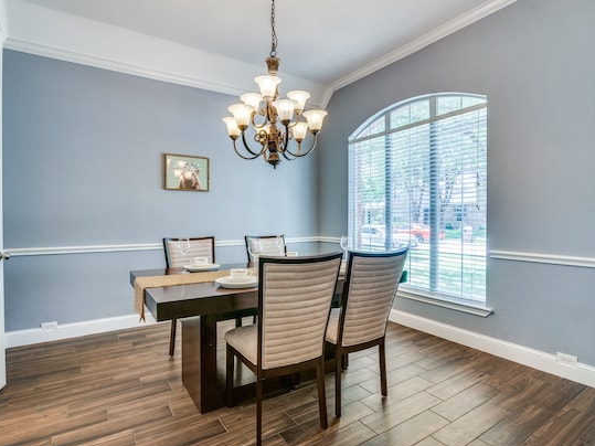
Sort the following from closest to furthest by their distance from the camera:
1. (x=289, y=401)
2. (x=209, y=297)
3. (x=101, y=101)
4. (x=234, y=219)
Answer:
(x=209, y=297)
(x=289, y=401)
(x=101, y=101)
(x=234, y=219)

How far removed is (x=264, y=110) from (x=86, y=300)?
2.59 metres

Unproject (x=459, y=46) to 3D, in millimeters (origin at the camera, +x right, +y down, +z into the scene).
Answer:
(1512, -1642, 3106)

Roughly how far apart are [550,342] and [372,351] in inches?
52.6

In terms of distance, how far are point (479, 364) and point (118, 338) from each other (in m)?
3.22

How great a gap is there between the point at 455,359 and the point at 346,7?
3126mm

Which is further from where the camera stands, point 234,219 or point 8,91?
point 234,219

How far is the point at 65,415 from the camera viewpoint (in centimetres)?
200

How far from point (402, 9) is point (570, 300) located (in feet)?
8.84

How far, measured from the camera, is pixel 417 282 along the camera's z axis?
3.59m

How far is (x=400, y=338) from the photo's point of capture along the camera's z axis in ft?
10.7

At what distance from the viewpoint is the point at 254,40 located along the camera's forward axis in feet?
11.4

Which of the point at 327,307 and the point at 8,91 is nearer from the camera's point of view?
the point at 327,307

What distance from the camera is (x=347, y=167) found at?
443cm

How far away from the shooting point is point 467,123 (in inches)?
122

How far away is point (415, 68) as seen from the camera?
137 inches

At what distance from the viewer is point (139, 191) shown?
140 inches

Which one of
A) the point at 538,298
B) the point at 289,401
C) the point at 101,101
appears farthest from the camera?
the point at 101,101

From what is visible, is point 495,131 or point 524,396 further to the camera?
point 495,131

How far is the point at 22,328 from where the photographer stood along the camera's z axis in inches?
120

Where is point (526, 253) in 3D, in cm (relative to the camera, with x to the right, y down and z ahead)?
(181, 24, 268)

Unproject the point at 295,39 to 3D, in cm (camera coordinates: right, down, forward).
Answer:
(-2, -189, 342)

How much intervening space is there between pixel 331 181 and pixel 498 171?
221cm
